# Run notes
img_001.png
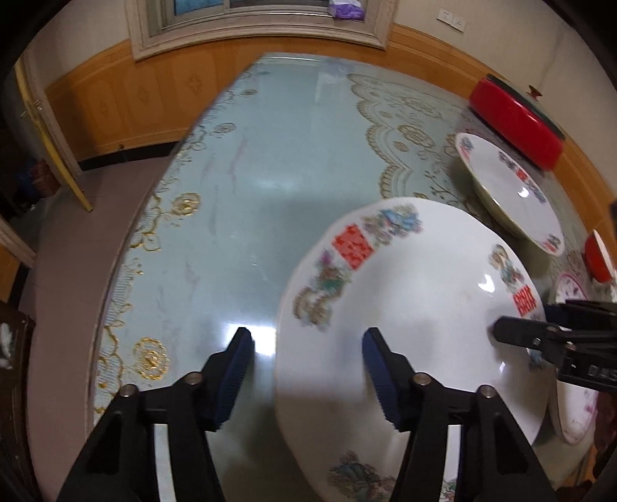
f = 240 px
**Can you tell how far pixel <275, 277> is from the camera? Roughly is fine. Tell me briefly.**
Depth: 0.15 m.

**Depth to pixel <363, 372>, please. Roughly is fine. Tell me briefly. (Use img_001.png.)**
Approximately 0.11 m.

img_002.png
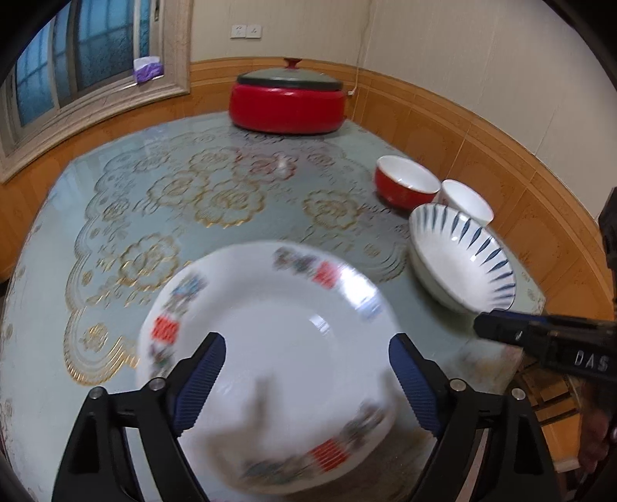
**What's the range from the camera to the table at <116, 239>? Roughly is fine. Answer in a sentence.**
The depth is 0.26 m.

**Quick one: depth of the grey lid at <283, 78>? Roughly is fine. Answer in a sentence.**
Its depth is about 0.40 m.

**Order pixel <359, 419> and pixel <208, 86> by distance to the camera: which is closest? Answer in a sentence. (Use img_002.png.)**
Pixel <359, 419> is the nearer one.

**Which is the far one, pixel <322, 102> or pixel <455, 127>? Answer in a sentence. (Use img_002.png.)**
Pixel <455, 127> is further.

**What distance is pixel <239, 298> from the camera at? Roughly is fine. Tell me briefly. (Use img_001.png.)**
Roughly 0.14 m from the viewpoint.

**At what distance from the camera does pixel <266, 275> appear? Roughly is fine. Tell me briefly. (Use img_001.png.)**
About 0.15 m from the camera.

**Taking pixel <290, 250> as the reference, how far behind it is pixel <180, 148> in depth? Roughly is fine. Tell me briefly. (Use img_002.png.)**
0.22 m more distance.

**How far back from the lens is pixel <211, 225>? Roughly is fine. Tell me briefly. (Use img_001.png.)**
0.16 m or so.

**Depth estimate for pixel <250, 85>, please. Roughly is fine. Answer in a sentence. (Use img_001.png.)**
It's 0.30 m away.

